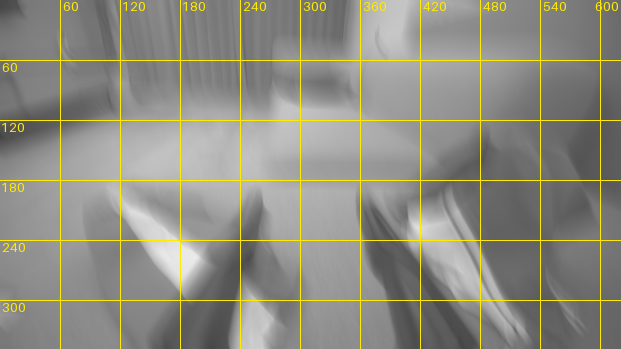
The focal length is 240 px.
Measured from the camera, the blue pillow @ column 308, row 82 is 1.64 metres away.
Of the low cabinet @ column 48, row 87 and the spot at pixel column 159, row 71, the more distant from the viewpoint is the spot at pixel column 159, row 71.
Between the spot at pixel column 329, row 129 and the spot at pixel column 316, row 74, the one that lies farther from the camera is the spot at pixel column 316, row 74.
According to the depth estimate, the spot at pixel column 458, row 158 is 0.25 metres from the camera.
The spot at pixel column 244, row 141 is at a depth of 1.77 metres.
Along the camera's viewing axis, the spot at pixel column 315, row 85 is 1.62 metres out.
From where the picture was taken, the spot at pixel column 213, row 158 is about 1.45 metres away.
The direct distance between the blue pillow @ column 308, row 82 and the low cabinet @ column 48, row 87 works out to 1.97 metres.
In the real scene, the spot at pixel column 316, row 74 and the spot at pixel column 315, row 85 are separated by 0.20 metres, point to point.
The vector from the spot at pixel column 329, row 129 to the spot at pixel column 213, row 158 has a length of 0.91 metres.
